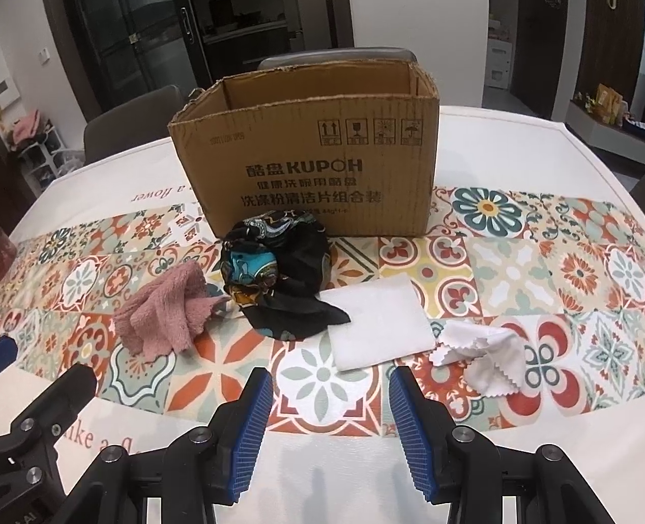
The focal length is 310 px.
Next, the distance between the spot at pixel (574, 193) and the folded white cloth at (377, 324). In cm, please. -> 37.8 cm
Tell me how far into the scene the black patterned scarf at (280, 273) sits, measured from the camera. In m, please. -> 0.280 m
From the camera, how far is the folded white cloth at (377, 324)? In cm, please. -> 24.8 cm
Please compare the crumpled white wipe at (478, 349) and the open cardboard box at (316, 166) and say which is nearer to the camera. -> the crumpled white wipe
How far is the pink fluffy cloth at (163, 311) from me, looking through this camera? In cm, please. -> 24.4 cm
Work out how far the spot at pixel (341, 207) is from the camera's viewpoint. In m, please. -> 0.293 m
